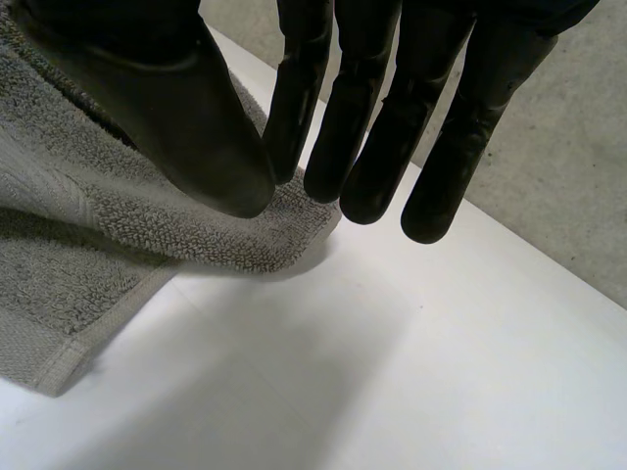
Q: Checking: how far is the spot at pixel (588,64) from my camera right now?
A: The scene depth at the spot at pixel (588,64) is 0.510m.
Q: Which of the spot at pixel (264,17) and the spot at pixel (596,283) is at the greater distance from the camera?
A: Of the spot at pixel (264,17) and the spot at pixel (596,283), the one with the larger depth is the spot at pixel (264,17).
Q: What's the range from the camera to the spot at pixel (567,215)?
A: The camera is separated from the spot at pixel (567,215) by 0.561m.
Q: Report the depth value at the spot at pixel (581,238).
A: In camera coordinates, the spot at pixel (581,238) has a depth of 0.558m.
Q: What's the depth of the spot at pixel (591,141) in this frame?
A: The estimated depth of the spot at pixel (591,141) from the camera is 0.527m.
